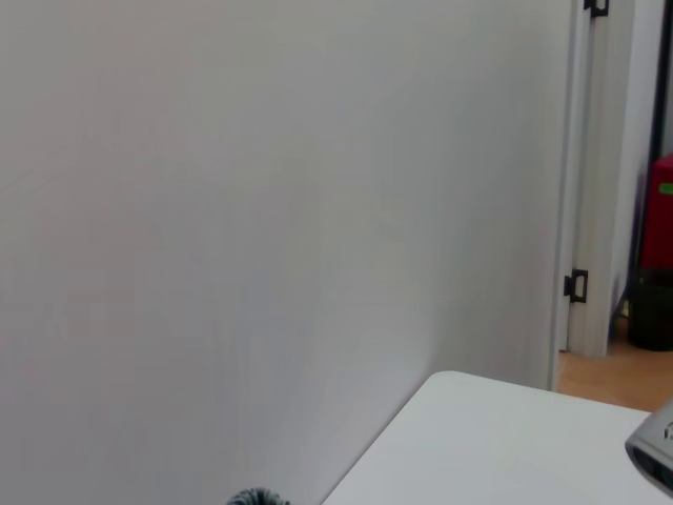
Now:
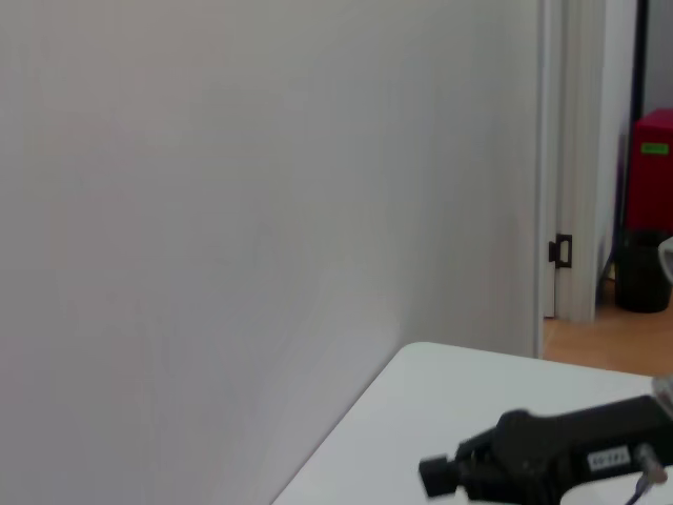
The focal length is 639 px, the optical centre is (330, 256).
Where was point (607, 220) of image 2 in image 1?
[622, 257]
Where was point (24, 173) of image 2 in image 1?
[144, 211]
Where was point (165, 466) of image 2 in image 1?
[228, 474]
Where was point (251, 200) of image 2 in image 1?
[313, 235]
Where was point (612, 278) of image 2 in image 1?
[625, 315]
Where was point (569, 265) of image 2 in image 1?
[583, 300]
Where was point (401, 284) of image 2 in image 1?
[432, 315]
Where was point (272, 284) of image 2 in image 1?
[325, 311]
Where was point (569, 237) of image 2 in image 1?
[585, 272]
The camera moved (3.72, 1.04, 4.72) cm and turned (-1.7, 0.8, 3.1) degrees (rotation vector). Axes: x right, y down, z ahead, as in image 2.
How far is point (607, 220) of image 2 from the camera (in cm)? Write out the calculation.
In image 1: (622, 257)
Lens distortion: small
Corrected for the turn = (622, 257) rotated by (1.7, -0.8, -3.1) degrees = (611, 223)
Parallax in x = 611 - 607 = 4 px, too small to triangulate
Depth ≈ 253.1 cm
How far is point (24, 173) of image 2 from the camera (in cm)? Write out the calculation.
In image 1: (144, 211)
Lens distortion: small
Corrected for the turn = (144, 211) rotated by (1.7, -0.8, -3.1) degrees = (131, 202)
Parallax in x = 131 - 24 = 107 px
Pixels from centre = 131 - 330 = -199 px
Depth = (focal length · move right - pixels from centre · move ahead) / parallax = (639 · 3.72 - (-199) · 4.72) / 107 = (2377.08 - (-939.28)) / 107 = 3316.36 / 107 = 31.0 cm
